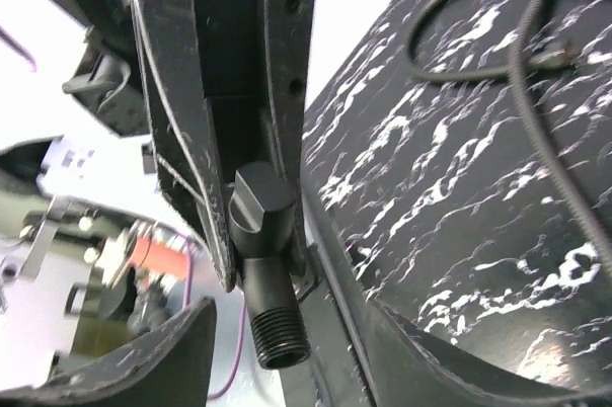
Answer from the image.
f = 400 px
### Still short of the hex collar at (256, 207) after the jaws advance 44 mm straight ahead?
no

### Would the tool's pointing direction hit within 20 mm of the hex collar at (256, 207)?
no

